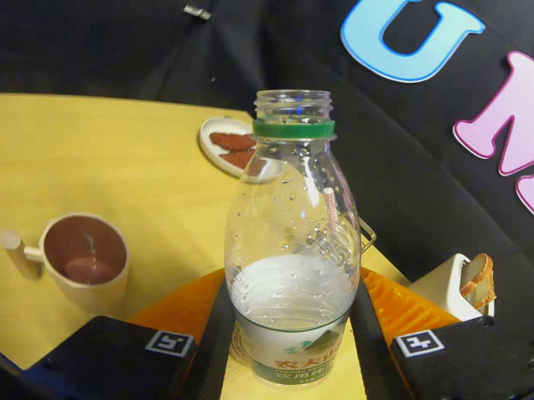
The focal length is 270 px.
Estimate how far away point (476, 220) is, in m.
0.483
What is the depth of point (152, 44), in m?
0.789
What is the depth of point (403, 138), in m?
0.564
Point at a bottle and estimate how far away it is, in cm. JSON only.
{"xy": [292, 241], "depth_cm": 9.4}
